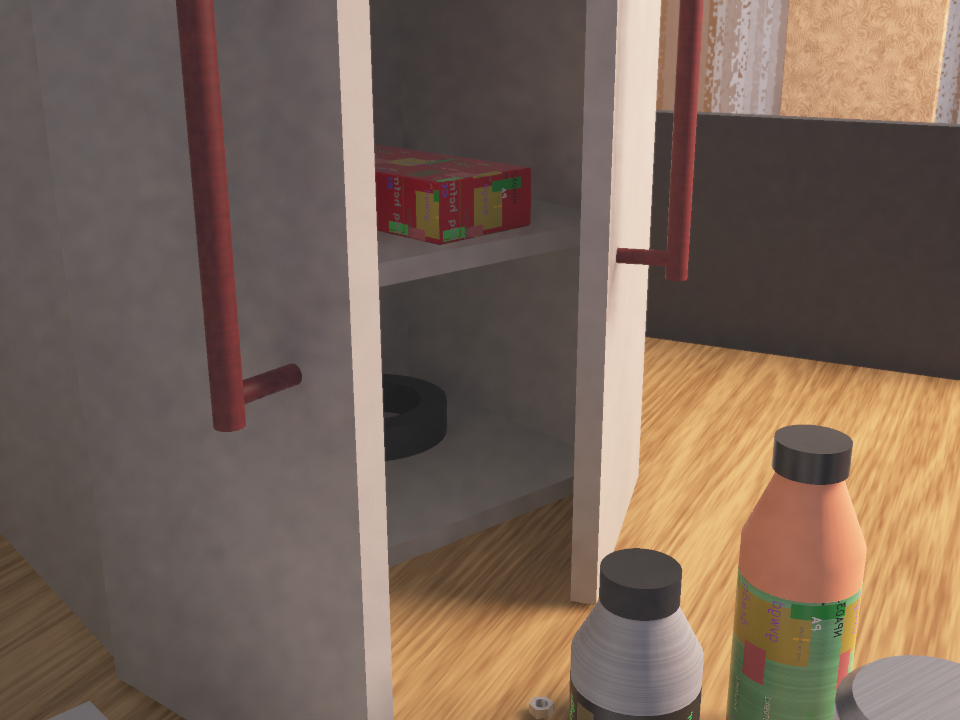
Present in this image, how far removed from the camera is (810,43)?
63.78 inches

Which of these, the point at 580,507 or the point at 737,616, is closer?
the point at 737,616

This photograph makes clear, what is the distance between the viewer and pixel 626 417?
25.59 inches

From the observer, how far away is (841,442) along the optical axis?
43.1cm

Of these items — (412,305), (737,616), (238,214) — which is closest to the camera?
(238,214)

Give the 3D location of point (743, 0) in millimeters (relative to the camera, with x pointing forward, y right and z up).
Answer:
(4089, 981, 1338)

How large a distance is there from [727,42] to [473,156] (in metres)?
3.602

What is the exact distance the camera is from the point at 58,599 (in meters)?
0.601

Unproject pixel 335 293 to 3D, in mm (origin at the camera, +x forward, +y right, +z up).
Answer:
(363, -48, 22)

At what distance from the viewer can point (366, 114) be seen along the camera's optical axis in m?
0.349

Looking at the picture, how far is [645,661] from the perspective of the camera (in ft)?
1.291

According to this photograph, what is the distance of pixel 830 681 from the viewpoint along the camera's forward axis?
0.444 meters

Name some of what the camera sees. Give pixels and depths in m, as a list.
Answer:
- bottle (797, 583): 0.429 m

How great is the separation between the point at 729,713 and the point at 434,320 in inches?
17.80

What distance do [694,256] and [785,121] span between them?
0.470 ft

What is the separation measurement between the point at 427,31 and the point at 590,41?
322 mm

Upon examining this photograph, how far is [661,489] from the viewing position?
2.393 ft

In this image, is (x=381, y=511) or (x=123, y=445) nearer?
(x=381, y=511)
